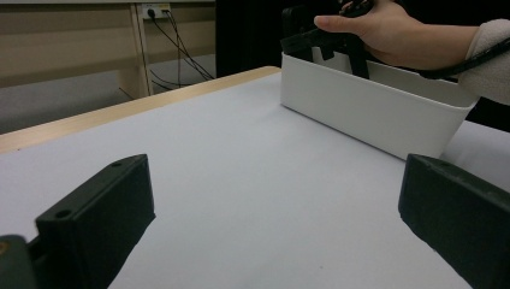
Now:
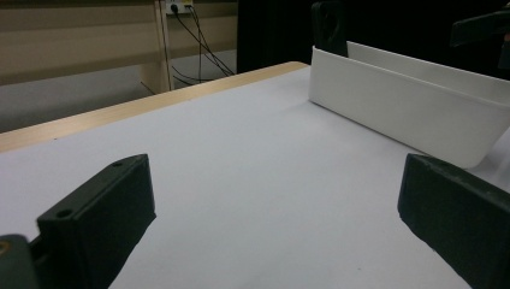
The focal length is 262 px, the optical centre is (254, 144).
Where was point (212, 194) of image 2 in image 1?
[183, 198]
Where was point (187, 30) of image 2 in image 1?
[164, 35]
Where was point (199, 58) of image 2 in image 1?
[177, 63]
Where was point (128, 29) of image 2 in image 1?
[103, 34]
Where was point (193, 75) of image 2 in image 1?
[172, 80]
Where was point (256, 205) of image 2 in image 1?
[227, 206]
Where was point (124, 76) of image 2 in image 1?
[101, 82]
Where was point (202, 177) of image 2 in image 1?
[174, 182]
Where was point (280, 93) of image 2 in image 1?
[254, 97]
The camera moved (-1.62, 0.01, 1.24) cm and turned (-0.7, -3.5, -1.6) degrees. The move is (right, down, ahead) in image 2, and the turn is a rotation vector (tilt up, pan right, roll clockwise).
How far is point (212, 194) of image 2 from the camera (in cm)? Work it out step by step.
Same point in image 1: (183, 198)
Lens distortion: small
Corrected for the turn = (183, 198) rotated by (0.7, 3.5, 1.6) degrees = (199, 192)
Parallax in x = 199 - 212 = -13 px
Pixels from centre = 199 - 254 = -55 px
Depth = (focal length × move right - pixels from centre × move ahead) / parallax = (262 × (-1.62) - (-55) × 1.24) / (-13) = (-424.44 - (-68.2)) / (-13) = -356.24 / (-13) = 27.4 cm
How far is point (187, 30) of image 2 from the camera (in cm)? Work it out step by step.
Same point in image 1: (164, 35)
Lens distortion: small
Corrected for the turn = (164, 35) rotated by (0.7, 3.5, 1.6) degrees = (184, 31)
Parallax in x = 184 - 187 = -3 px, too small to triangulate
Depth ≈ 167.4 cm
